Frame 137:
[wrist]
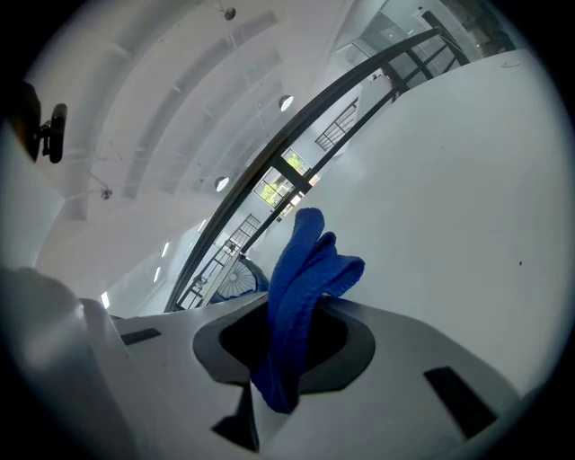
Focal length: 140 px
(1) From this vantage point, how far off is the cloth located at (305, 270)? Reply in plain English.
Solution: I'd say 0.09 meters.
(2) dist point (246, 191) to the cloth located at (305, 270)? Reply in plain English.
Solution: Best guess: 0.65 meters.
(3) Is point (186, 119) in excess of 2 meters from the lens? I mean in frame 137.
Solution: Yep
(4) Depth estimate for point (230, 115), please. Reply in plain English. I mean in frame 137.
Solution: About 3.42 meters.
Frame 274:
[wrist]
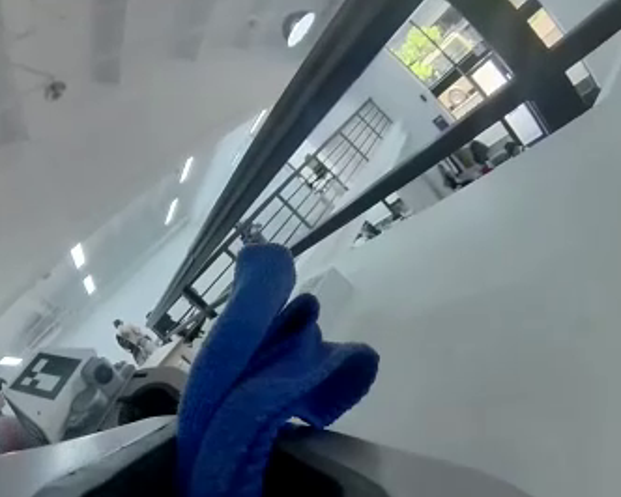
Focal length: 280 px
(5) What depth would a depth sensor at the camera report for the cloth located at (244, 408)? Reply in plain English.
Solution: Around 0.07 meters.
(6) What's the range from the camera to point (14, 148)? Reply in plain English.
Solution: Close to 1.98 meters.
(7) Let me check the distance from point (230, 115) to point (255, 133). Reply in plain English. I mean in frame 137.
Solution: 1.69 meters or so.
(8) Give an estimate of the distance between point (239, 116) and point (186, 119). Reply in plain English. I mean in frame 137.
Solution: Approximately 1.92 meters.
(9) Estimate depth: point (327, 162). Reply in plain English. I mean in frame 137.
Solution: That's 0.63 meters.
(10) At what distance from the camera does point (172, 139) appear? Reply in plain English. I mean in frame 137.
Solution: Close to 2.51 meters.
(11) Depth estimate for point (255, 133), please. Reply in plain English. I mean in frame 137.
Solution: Roughly 4.99 meters from the viewpoint.
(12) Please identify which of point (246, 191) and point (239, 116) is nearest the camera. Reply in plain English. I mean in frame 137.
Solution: Point (246, 191) is the nearer one.
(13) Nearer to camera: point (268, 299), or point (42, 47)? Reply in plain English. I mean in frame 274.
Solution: Going with point (268, 299).
